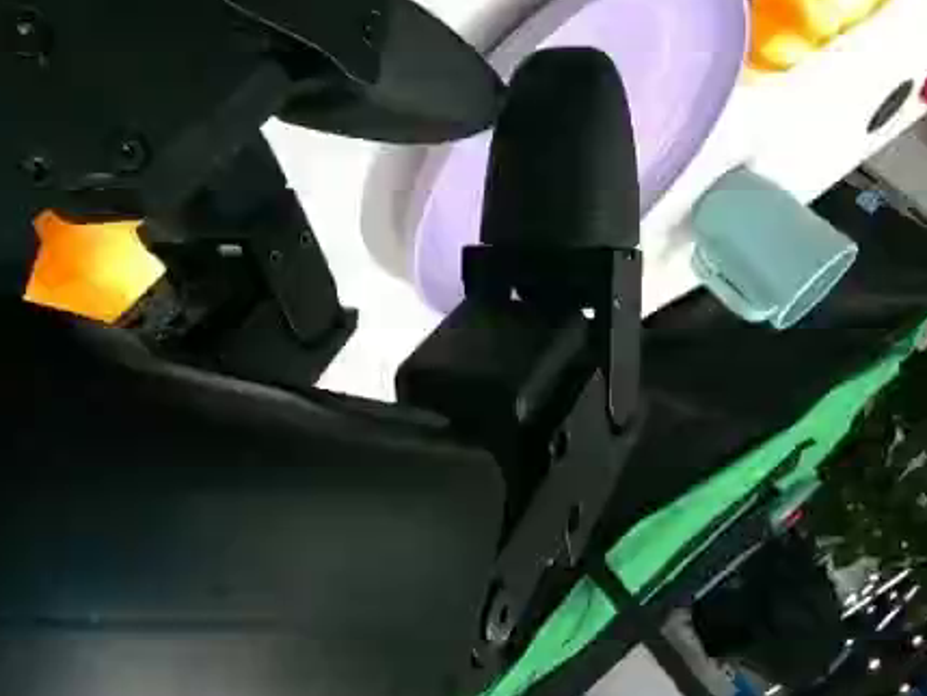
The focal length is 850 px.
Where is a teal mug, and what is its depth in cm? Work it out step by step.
Location: (766, 258)
Endpoints: (696, 203), (822, 298)
Span in pixels = sqrt((822 - 696)^2 + (298 - 203)^2) = 158 px
True span: about 11.3 cm
Distance from the camera = focal length * true span / span in pixels = 850 * 11.3 / 158 = 60.8 cm
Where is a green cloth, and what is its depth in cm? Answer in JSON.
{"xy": [645, 550], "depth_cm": 98.2}
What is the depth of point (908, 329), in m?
1.151
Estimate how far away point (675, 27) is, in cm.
37.6
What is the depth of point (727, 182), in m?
0.586
